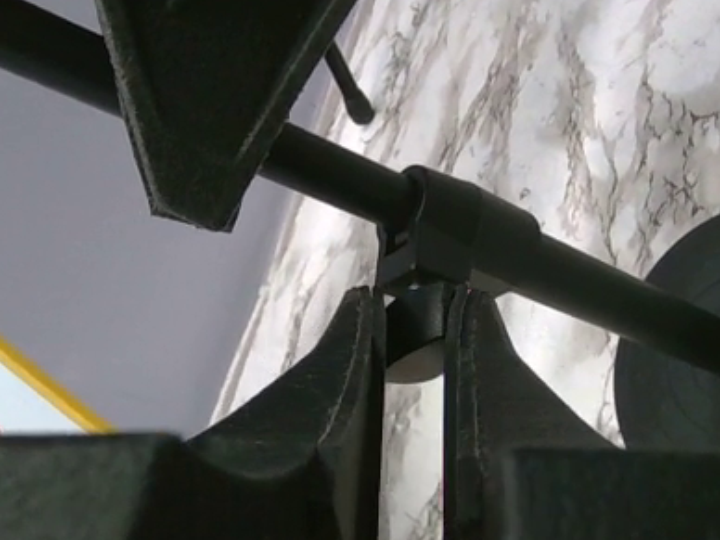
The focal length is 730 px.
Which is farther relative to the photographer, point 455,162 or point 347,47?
point 347,47

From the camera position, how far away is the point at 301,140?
0.458 ft

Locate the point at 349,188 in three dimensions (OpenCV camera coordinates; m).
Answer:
(-0.002, -0.016, 0.146)

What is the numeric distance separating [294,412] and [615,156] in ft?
0.87

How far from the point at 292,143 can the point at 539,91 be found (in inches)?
10.78

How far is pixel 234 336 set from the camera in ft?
2.11

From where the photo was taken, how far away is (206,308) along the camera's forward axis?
24.77 inches

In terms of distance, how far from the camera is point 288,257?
60.0 centimetres

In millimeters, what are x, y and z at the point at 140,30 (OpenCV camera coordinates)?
(-34, -38, 117)

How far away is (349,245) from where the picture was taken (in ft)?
1.68

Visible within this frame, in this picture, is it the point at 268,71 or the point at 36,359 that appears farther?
the point at 36,359

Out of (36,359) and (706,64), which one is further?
(36,359)

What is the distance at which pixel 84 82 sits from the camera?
4.93 inches

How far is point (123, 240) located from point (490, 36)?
1.076ft

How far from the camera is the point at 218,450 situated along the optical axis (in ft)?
0.24

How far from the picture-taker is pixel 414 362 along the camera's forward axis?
5.62 inches

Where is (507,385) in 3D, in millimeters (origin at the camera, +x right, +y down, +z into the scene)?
(19, 15, 93)

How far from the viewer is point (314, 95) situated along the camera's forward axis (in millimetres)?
657

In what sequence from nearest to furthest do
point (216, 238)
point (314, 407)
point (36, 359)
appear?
point (314, 407), point (36, 359), point (216, 238)

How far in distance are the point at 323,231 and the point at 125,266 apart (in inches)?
6.35

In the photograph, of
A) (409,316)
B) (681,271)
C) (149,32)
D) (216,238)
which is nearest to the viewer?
(149,32)

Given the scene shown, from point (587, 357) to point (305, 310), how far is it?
0.28m

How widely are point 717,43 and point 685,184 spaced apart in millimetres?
64
